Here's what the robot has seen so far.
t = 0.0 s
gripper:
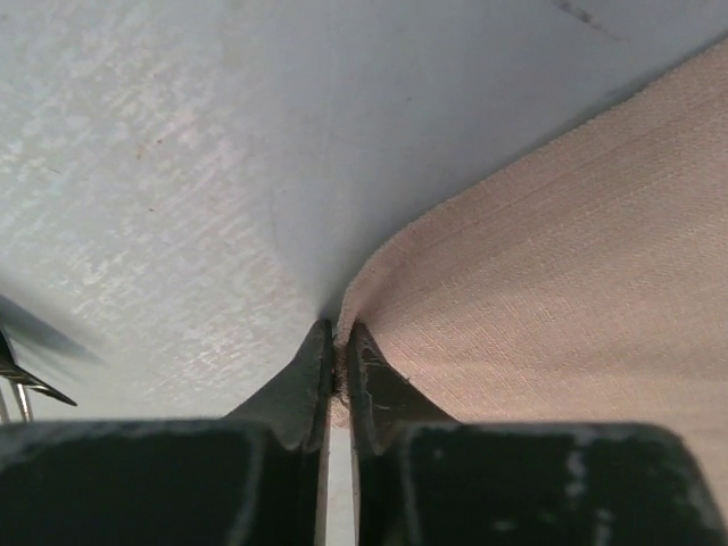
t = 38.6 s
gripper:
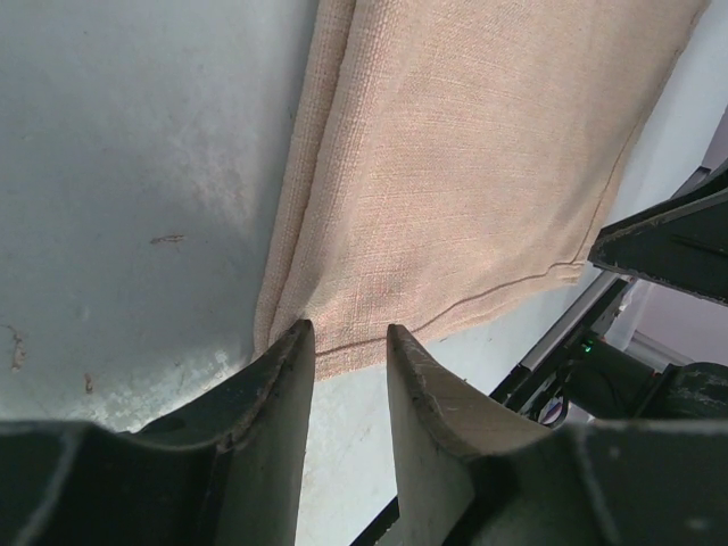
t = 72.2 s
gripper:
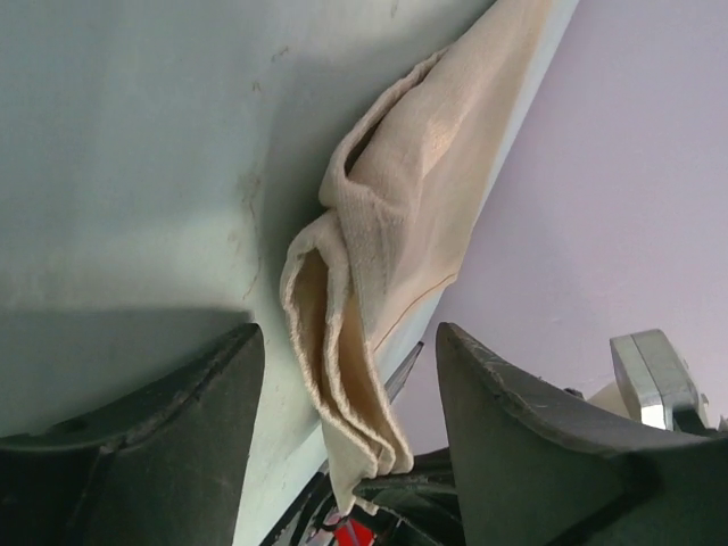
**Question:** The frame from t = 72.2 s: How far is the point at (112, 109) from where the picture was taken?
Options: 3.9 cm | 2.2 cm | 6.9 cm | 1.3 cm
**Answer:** 6.9 cm

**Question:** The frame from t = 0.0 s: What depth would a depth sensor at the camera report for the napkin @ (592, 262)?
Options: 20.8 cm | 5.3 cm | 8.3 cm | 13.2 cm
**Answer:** 13.2 cm

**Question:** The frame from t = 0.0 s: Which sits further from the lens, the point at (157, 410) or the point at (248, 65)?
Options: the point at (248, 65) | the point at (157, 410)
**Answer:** the point at (157, 410)

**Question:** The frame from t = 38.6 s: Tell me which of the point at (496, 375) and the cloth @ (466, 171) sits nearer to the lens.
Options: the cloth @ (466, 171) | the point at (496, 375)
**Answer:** the cloth @ (466, 171)

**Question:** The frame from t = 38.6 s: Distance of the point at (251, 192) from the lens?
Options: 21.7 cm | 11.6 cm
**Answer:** 11.6 cm

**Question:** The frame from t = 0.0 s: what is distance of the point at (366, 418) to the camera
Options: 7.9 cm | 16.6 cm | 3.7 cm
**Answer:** 7.9 cm

